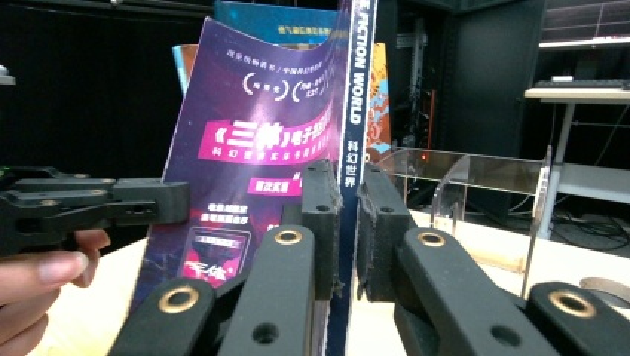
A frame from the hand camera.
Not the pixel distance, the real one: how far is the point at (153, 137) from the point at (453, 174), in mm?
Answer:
1002 mm.
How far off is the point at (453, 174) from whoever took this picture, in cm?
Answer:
34.7 cm.
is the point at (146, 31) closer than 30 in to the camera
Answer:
No.
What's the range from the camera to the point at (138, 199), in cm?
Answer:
18.0 cm.
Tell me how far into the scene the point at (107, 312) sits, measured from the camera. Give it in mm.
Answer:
345 mm.
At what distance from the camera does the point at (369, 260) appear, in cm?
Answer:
8.0 cm.
